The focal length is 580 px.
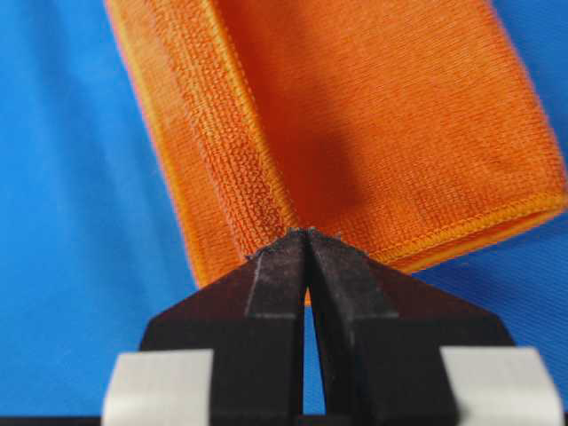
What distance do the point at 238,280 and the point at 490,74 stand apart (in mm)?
131

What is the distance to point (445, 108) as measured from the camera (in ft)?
0.64

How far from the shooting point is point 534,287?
18.9cm

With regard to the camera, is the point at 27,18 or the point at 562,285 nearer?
the point at 562,285

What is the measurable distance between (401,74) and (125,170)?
11.1cm

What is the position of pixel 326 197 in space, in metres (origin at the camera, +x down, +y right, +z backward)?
(-0.008, 0.016, -0.198)

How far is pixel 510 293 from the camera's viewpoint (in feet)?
0.63

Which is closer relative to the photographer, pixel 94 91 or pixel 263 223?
pixel 263 223

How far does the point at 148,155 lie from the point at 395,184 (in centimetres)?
9.7

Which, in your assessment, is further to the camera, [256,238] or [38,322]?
[38,322]

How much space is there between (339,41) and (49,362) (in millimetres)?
164

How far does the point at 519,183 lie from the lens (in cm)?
18.3

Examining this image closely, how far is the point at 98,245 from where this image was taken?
226mm

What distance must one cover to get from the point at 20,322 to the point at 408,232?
0.15m

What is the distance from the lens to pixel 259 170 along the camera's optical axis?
17.5 cm

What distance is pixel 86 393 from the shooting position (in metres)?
0.22

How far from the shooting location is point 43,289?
0.749 ft

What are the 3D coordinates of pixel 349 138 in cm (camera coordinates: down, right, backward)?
(-2.9, 2.4, -20.0)

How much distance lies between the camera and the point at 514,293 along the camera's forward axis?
0.625ft

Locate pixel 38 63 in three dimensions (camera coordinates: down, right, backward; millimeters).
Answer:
(-66, -101, -242)

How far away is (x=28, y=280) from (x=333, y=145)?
132mm
